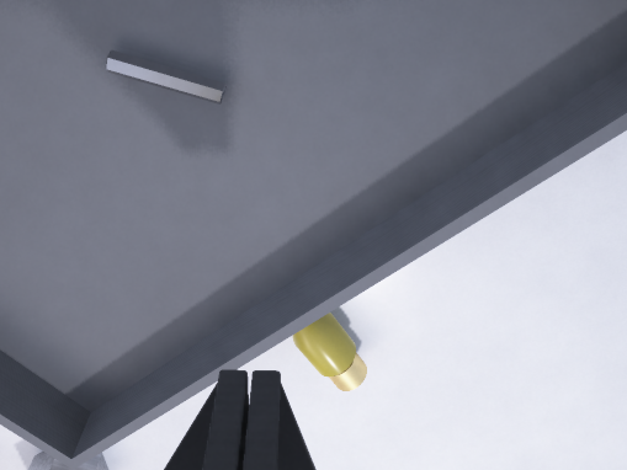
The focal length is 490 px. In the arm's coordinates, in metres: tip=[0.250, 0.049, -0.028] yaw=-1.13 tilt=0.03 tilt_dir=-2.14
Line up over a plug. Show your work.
Plug: at (331, 352)
Spot straight below the gripper: (261, 251)
Error right in the image ≈ 0.026 m
Error up in the image ≈ -0.034 m
Image right, in the arm's axes = (cos(yaw), sin(yaw)) = (cos(-1.13), sin(-1.13)) = (0.427, -0.904)
Image up, in the arm's axes = (-sin(yaw), cos(yaw)) = (0.904, 0.427)
Move = error right × image right + error up × image up = 0.026 × (0.427, -0.904) + (-0.034) × (0.904, 0.427) = (-0.020, -0.038) m
New position = tip + move = (0.250, 0.049) + (-0.020, -0.038) = (0.230, 0.011) m
Length of the move = √((-0.020)² + (-0.038)²) = 0.043 m
Lined up already (within 0.02 m)? 0.043 ≥ 0.02, so no
